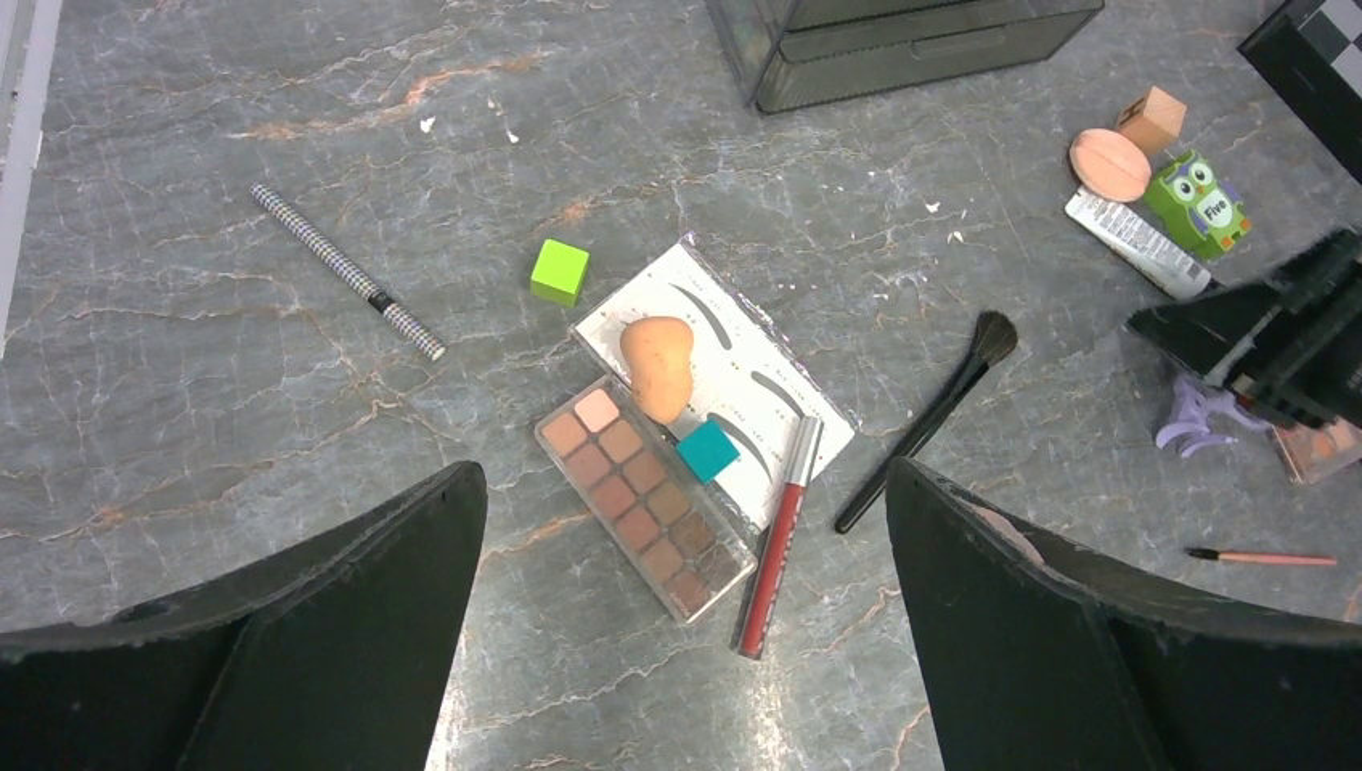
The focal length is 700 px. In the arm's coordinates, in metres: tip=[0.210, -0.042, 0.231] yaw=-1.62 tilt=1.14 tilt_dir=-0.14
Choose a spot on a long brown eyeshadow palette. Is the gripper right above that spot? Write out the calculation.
Long brown eyeshadow palette: at (649, 501)
Where the gripper would land: (603, 529)
Gap right in the picture ~ 0.023 m
Gap up in the picture ~ 0.014 m
Picture right, in the arm's axes = (cos(yaw), sin(yaw)) = (cos(-1.62), sin(-1.62)) = (-0.049, -0.999)
Picture up, in the arm's axes = (-sin(yaw), cos(yaw)) = (0.999, -0.049)
Move = gap right * picture right + gap up * picture up = 0.023 * (-0.049, -0.999) + 0.014 * (0.999, -0.049) = (0.013, -0.024) m
New position = tip + move = (0.210, -0.042) + (0.013, -0.024) = (0.223, -0.066) m
Length of the move = sqrt(0.013**2 + (-0.024)**2) = 0.027 m
Lined up (within 0.02 m)? 0.027 >= 0.02, so no
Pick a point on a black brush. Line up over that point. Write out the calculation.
Black brush: at (994, 333)
Where the gripper would land: (603, 529)
Gap right in the picture ~ 0.238 m
Gap up in the picture ~ 0.119 m
Picture right, in the arm's axes = (cos(yaw), sin(yaw)) = (cos(-1.62), sin(-1.62)) = (-0.049, -0.999)
Picture up, in the arm's axes = (-sin(yaw), cos(yaw)) = (0.999, -0.049)
Move = gap right * picture right + gap up * picture up = 0.238 * (-0.049, -0.999) + 0.119 * (0.999, -0.049) = (0.107, -0.244) m
New position = tip + move = (0.210, -0.042) + (0.107, -0.244) = (0.317, -0.286) m
Length of the move = sqrt(0.107**2 + (-0.244)**2) = 0.266 m
Lined up to begin with (within 0.02 m)? 0.266 >= 0.02, so no
